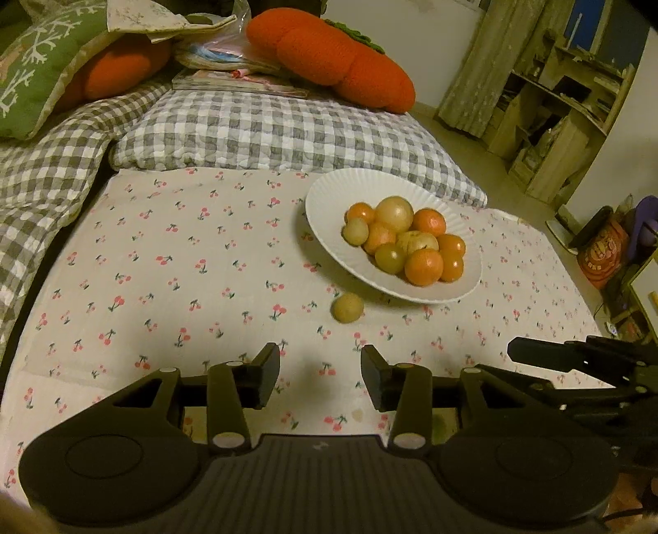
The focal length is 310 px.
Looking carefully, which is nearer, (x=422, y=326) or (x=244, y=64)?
(x=422, y=326)

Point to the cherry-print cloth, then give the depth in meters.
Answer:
(173, 279), 0.268 meters

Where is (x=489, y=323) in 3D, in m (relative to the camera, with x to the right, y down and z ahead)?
(0.203, 0.051, 0.324)

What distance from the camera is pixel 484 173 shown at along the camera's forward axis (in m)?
1.65

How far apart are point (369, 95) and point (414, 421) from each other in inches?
21.17

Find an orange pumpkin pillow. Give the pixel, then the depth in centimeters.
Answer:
(333, 58), 40.2 centimeters

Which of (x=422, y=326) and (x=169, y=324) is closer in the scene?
(x=169, y=324)

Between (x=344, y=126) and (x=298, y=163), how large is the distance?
0.10m

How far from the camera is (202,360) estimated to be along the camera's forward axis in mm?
228

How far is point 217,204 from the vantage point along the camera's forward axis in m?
0.34

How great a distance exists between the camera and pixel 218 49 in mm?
460

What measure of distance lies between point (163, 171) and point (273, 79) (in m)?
0.30

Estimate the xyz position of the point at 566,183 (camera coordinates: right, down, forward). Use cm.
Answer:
(172.9, -68.0, 153.9)

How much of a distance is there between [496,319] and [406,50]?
7.555ft

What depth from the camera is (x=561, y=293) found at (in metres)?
0.41

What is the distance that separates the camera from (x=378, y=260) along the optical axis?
11.64 inches

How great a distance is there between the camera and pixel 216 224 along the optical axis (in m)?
0.33

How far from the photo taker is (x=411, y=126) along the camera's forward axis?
19.80 inches

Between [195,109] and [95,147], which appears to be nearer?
[95,147]
